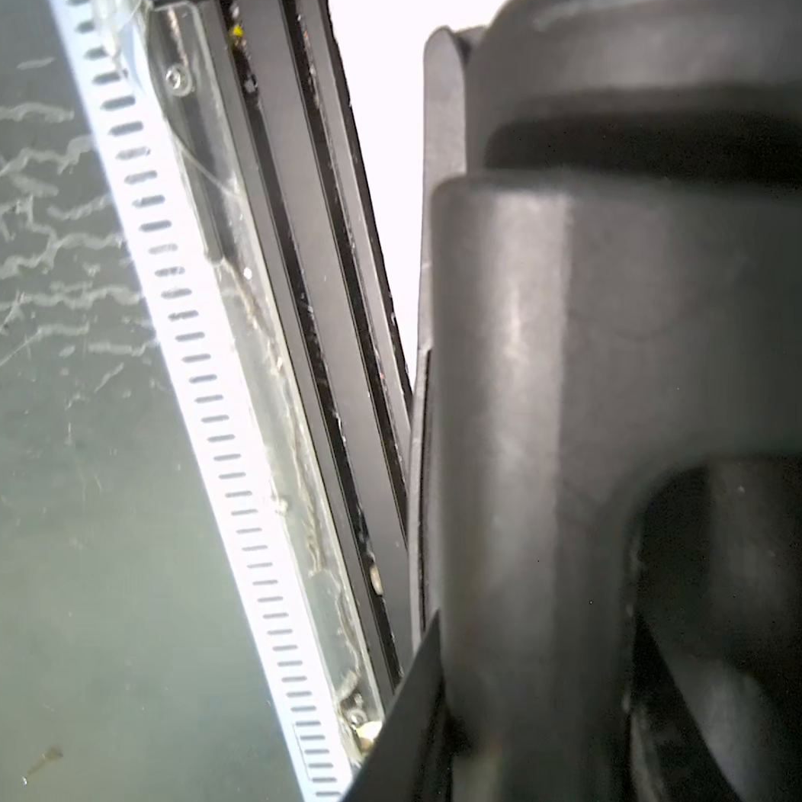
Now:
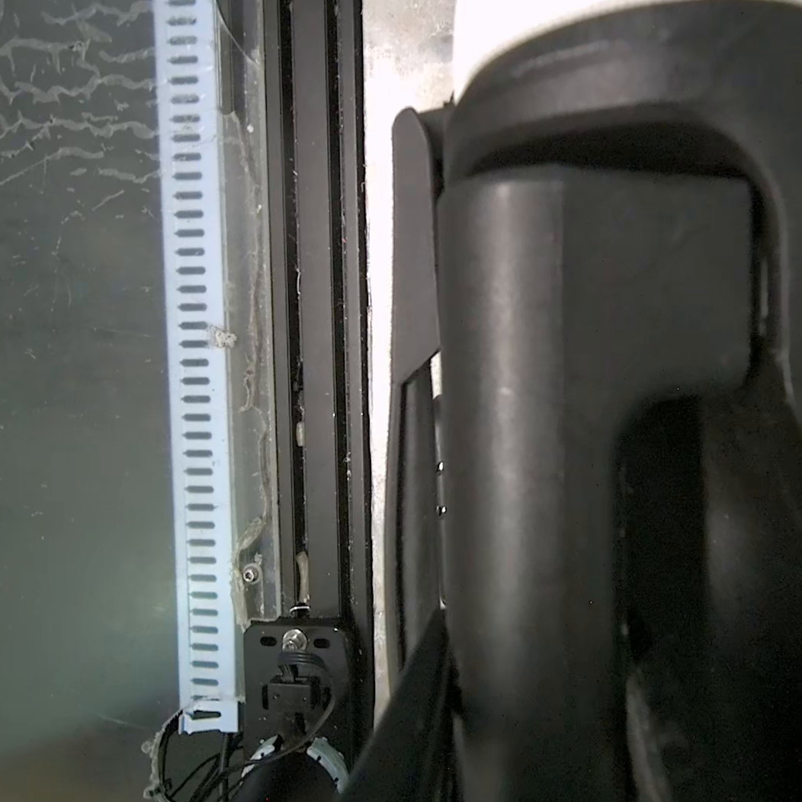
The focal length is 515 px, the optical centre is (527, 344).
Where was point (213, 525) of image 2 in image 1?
[306, 678]
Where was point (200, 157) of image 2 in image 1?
[197, 314]
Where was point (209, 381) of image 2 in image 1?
[268, 547]
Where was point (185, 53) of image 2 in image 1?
[148, 193]
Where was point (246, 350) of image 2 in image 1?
[302, 515]
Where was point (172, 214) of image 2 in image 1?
[184, 382]
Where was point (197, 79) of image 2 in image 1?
[171, 223]
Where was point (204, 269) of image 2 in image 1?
[234, 435]
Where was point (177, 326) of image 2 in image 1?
[221, 498]
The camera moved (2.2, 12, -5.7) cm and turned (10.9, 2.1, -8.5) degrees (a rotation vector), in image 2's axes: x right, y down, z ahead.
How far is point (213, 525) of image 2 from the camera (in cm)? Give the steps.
Same point in image 1: (306, 678)
Lens distortion: small, but non-square pixels can throw off triangulation
Estimated depth ≈ 33.5 cm
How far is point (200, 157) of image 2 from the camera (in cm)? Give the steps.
Same point in image 1: (197, 314)
Lens distortion: small, but non-square pixels can throw off triangulation
Estimated depth ≈ 32.2 cm
